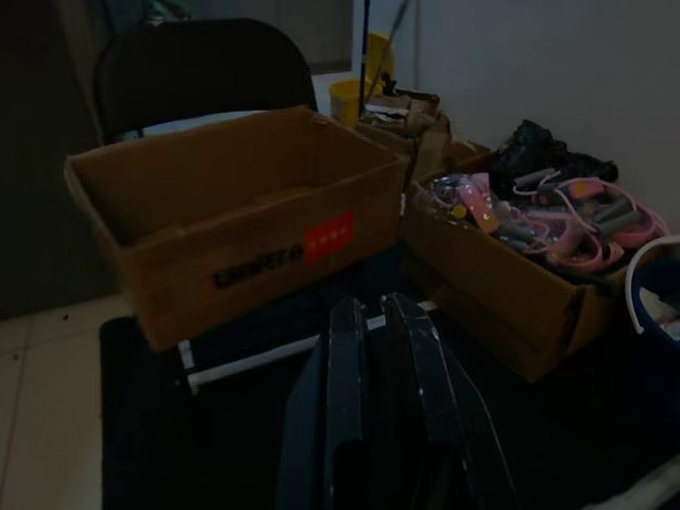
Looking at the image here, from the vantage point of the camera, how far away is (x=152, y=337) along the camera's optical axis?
1.890ft

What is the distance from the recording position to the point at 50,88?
3.071 ft

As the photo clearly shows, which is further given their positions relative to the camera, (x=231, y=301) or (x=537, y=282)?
(x=537, y=282)

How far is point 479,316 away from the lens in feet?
3.38

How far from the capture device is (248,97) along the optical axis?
2.803ft

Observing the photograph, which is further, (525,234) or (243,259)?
(525,234)

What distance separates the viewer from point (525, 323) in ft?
3.00

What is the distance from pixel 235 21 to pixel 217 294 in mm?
551

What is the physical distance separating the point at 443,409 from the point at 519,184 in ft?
3.58

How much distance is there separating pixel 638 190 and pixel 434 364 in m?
1.19

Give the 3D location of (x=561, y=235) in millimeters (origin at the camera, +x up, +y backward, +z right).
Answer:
(39, -898, 453)

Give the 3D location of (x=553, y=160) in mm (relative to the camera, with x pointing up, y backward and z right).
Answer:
(236, -1092, 530)

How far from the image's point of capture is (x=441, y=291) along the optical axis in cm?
111.8

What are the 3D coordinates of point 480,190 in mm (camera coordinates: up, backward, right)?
(144, -984, 312)

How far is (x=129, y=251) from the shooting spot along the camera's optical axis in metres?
0.49

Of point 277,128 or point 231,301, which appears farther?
point 277,128

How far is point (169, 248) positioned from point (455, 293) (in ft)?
2.46

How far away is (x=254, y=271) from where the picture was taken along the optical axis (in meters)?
0.61

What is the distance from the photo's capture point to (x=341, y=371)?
74mm

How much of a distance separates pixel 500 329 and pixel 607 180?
46.5cm

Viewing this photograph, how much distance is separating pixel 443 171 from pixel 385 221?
470 millimetres
